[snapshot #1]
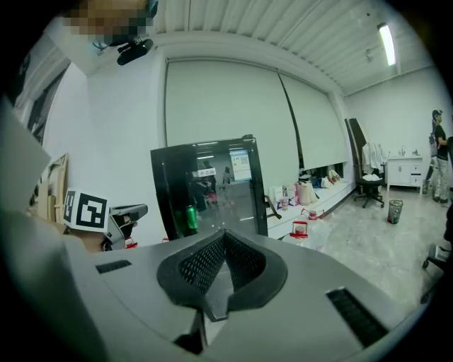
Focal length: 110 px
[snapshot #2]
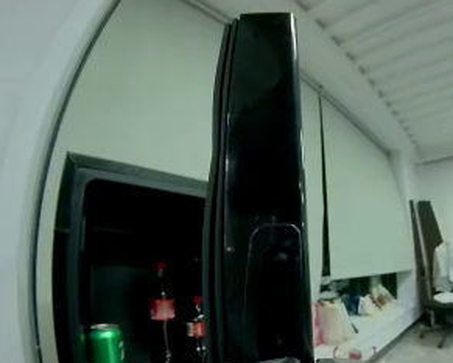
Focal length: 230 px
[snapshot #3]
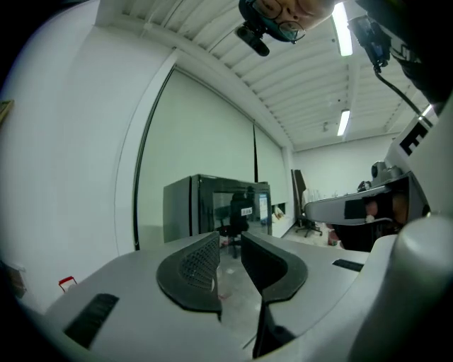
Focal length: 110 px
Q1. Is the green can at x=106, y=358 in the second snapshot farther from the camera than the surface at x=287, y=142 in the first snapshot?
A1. no

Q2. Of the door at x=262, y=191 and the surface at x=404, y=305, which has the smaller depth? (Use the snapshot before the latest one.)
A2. the door at x=262, y=191

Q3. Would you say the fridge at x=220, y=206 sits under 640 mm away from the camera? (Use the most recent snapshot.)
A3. yes

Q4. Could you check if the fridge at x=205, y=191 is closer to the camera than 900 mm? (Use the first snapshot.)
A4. yes

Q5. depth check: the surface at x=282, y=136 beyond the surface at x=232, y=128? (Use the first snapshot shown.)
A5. yes

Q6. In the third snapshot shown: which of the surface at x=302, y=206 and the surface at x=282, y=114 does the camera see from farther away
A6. the surface at x=302, y=206

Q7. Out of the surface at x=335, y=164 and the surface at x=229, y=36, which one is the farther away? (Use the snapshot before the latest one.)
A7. the surface at x=335, y=164

